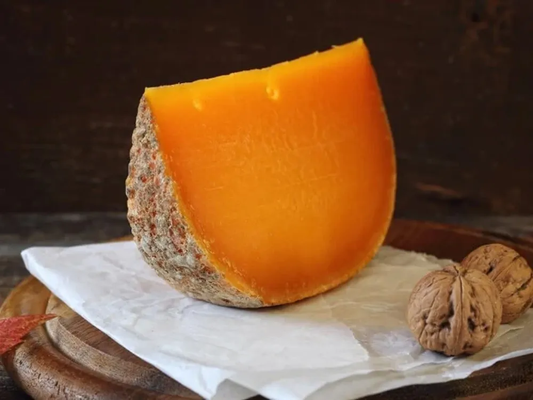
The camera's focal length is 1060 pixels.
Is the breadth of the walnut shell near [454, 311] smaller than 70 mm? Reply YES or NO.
YES
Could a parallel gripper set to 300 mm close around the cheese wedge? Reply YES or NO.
YES
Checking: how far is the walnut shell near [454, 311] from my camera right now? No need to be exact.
428 mm
